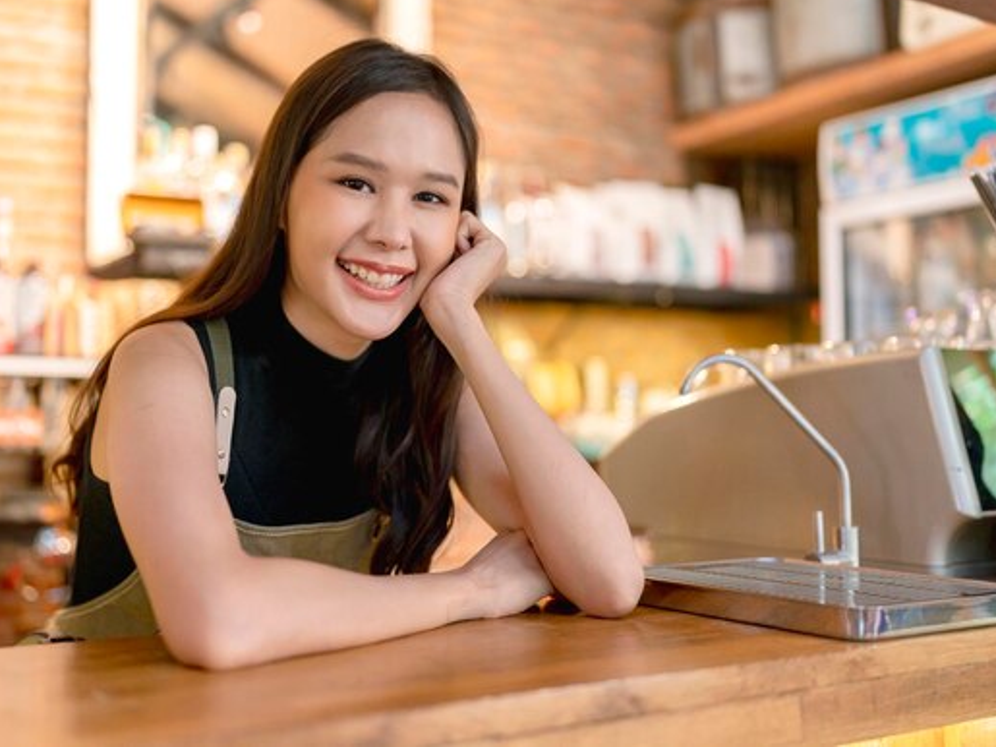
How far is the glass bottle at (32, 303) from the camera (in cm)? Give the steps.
Edge pixels: (32, 263), (32, 354)
Physical size ≈ 25.5 cm
Size in pixels = 354 − 263 = 91 px
Focal length ≈ 1250 px
Depth = focal length × physical size / size in pixels = 1250 × 25.5 / 91 = 350.3 cm
